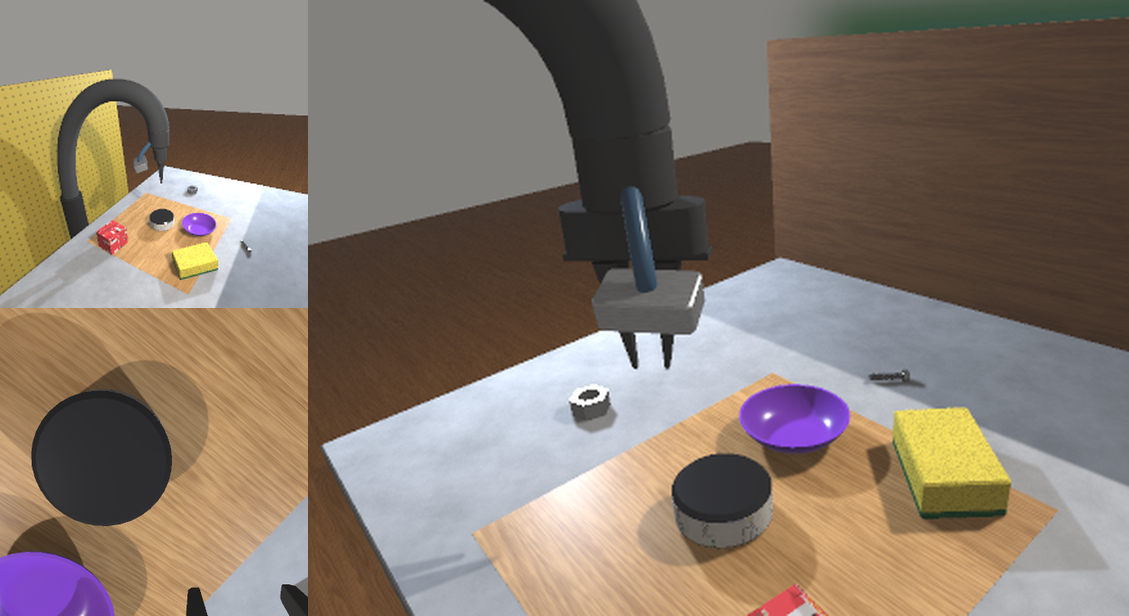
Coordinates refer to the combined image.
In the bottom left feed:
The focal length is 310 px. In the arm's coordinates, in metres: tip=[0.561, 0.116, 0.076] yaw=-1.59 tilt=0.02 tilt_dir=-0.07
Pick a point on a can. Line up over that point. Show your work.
Can: pixel (102, 457)
Where the gripper would land: (180, 463)
Gap right in the image ≈ -0.051 m
Gap up in the image ≈ 0.015 m
Image right, in the arm's axes = (cos(yaw), sin(yaw)) = (cos(-1.59), sin(-1.59)) = (-0.019, -1.000)
Image up, in the arm's axes = (-sin(yaw), cos(yaw)) = (1.000, -0.019)
Move = gap right × image right + gap up × image up = -0.051 × (-0.019, -1.000) + 0.015 × (1.000, -0.019) = (0.016, 0.051) m
Goal = tip + move = (0.561, 0.116) + (0.016, 0.051) = (0.577, 0.167) m
Distance to move = √(0.016² + 0.051²) = 0.053 m
Lined up before moving (within 0.02 m)? 0.053 ≥ 0.02, so no
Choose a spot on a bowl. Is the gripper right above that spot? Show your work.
Bowl: pixel (34, 588)
Where the gripper would land: (180, 463)
Gap right in the image ≈ -0.113 m
Gap up in the image ≈ -0.096 m
Image right, in the arm's axes = (cos(yaw), sin(yaw)) = (cos(-1.59), sin(-1.59)) = (-0.019, -1.000)
Image up, in the arm's axes = (-sin(yaw), cos(yaw)) = (1.000, -0.019)
Move = gap right × image right + gap up × image up = -0.113 × (-0.019, -1.000) + (-0.096) × (1.000, -0.019) = (-0.094, 0.115) m
Goal = tip + move = (0.561, 0.116) + (-0.094, 0.115) = (0.467, 0.231) m
Distance to move = √((-0.094)² + 0.115²) = 0.149 m
Lined up (within 0.02 m)? 0.149 ≥ 0.02, so no
